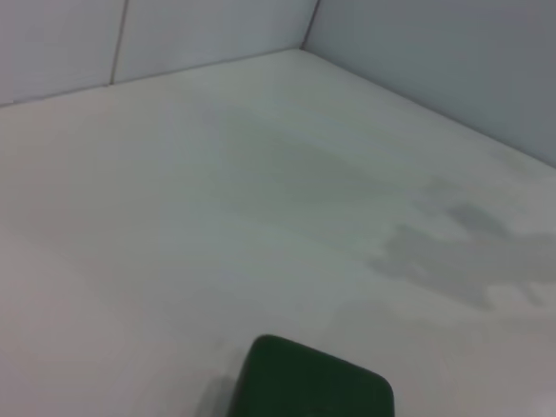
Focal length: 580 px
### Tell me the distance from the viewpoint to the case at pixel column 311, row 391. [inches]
Roughly 8.7 inches

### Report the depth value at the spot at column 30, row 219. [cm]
Roughly 30.4 centimeters

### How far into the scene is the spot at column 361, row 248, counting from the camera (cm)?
Roughly 38.7 centimeters

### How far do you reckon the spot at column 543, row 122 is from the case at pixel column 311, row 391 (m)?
Roughly 0.571 meters

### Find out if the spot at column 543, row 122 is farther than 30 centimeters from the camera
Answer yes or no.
Yes

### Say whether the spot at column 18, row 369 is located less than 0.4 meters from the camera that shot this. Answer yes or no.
Yes

